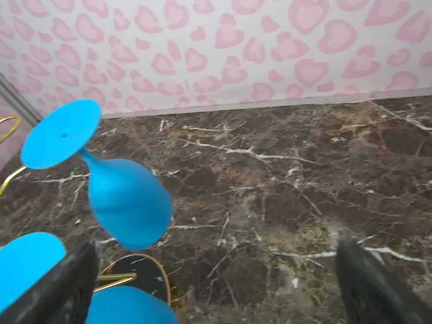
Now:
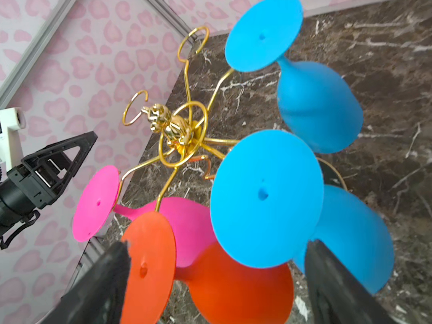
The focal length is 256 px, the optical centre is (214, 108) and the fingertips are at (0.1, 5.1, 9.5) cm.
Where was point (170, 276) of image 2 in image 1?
out of view
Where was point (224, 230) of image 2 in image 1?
out of view
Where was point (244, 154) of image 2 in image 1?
out of view
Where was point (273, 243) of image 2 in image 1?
out of view
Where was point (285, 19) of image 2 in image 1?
[88, 122]
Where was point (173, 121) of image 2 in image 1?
out of view
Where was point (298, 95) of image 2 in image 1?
[106, 192]
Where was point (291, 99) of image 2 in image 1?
[100, 196]
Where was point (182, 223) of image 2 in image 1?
out of view
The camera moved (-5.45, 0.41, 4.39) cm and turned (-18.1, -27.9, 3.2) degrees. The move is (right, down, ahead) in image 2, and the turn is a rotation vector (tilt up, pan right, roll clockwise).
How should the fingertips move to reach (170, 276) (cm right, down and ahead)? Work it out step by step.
Match in image 1: out of view, so can't triangulate
Depth ≈ 18.1 cm
Right of the camera ≈ -3.1 cm
Down from the camera ≈ 11.0 cm
From the fingertips = (right, down, depth) - fingertips = (-3.1, 11.0, 18.1) - (0.1, 5.1, 9.5) = (-3.2, 5.9, 8.6) cm
Between the fingers? no
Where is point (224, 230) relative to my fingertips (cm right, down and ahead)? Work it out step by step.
Match in image 1: out of view, so can't triangulate
Depth ≈ 15.9 cm
Right of the camera ≈ 0.7 cm
Down from the camera ≈ 7.1 cm
From the fingertips = (right, down, depth) - fingertips = (0.7, 7.1, 15.9) - (0.1, 5.1, 9.5) = (0.6, 2.0, 6.4) cm
Between the fingers? no
